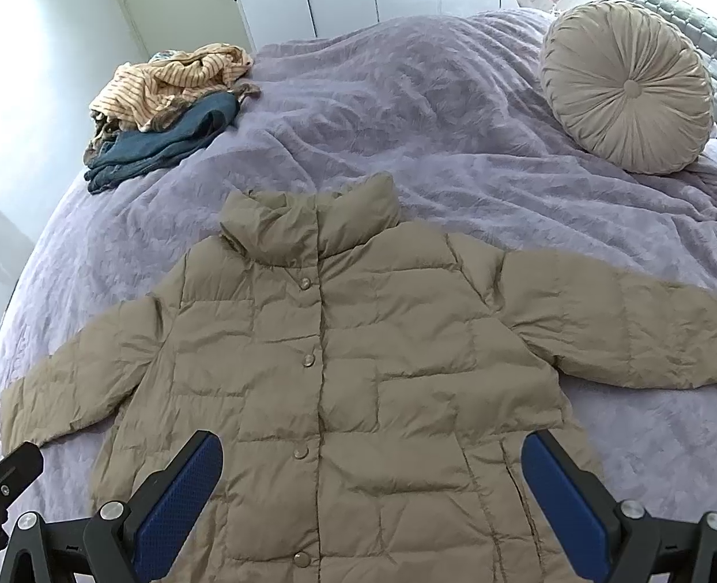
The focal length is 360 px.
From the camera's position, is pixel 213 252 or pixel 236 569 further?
pixel 213 252

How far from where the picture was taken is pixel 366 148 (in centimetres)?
63.1

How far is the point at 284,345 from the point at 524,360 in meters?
0.264

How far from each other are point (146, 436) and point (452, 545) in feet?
1.155

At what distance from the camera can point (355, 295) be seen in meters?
0.419

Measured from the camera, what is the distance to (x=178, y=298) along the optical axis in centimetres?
44.4

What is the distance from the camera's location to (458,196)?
0.534 meters

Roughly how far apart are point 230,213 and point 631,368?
21.24 inches

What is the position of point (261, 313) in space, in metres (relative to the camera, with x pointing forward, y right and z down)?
(0.431, -0.120, 0.026)

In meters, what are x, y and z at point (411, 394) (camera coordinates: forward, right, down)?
(0.336, 0.052, 0.101)

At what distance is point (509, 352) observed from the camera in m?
0.334

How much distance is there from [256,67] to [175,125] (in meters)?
0.381

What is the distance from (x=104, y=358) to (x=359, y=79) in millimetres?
715

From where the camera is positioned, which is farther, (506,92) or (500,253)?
(506,92)

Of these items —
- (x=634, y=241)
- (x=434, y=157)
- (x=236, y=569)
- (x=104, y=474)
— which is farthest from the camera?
(x=434, y=157)

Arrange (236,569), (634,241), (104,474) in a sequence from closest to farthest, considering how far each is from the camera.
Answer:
(236,569)
(104,474)
(634,241)

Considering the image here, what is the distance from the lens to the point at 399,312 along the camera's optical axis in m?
0.392

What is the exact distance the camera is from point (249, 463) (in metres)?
0.307

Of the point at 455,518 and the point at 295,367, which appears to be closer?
the point at 455,518

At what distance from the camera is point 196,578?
0.234 meters

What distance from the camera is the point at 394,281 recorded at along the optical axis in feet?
1.347

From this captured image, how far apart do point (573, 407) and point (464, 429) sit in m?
0.136

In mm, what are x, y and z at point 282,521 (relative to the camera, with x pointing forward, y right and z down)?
(266, -71, 203)
